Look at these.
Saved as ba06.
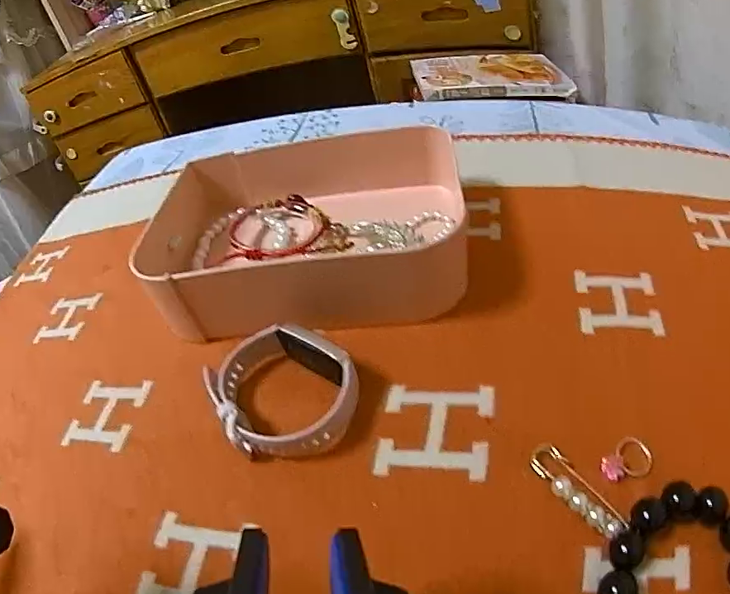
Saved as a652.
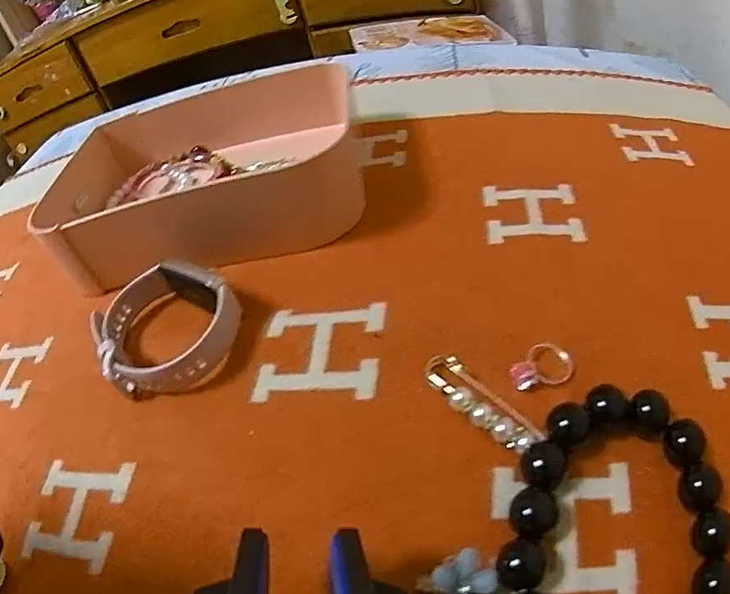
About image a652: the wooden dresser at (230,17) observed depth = 91 centimeters
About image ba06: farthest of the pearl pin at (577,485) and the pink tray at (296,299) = The pink tray
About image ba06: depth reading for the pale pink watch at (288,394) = 23 centimeters
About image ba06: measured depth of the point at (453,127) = 40 centimeters
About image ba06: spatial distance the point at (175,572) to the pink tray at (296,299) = 14 centimeters
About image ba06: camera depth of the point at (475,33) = 90 centimeters
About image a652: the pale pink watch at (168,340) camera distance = 21 centimeters
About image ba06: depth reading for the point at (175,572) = 17 centimeters
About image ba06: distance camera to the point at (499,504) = 18 centimeters
